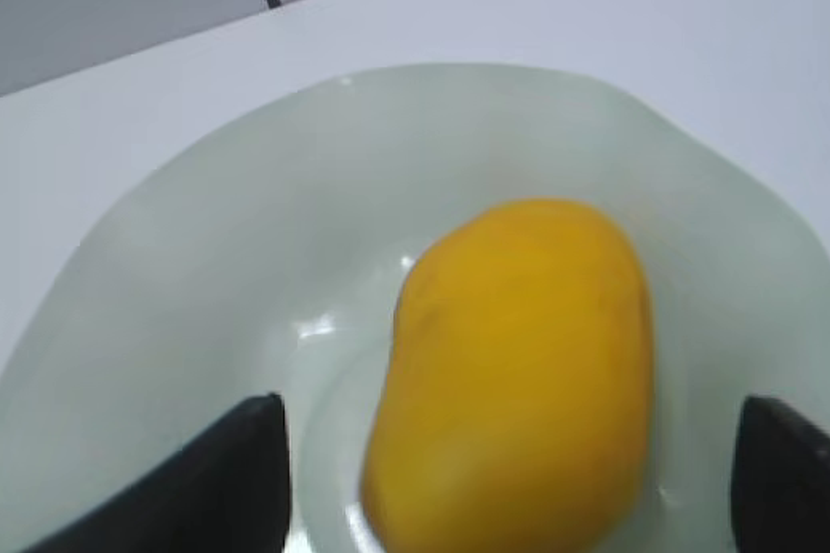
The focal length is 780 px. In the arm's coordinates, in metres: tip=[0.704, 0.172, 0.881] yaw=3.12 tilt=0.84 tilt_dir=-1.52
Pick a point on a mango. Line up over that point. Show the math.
Mango: at (514, 385)
Where the gripper would land: (524, 526)
Offset right in the picture ≈ -0.002 m
Offset up in the picture ≈ 0.028 m
Picture right, in the arm's axes = (cos(yaw), sin(yaw)) = (cos(3.12), sin(3.12)) = (-1.000, 0.022)
Picture up, in the arm's axes = (-sin(yaw), cos(yaw)) = (-0.022, -1.000)
Move = offset right · picture right + offset up · picture up = -0.002 · (-1.000, 0.022) + 0.028 · (-0.022, -1.000) = (0.001, -0.028) m
Target = tip + move = (0.704, 0.172) + (0.001, -0.028) = (0.705, 0.144) m
Distance to move = √(0.001² + (-0.028)²) = 0.028 m
Lined up already (within 0.02 m)? 0.028 ≥ 0.02, so no
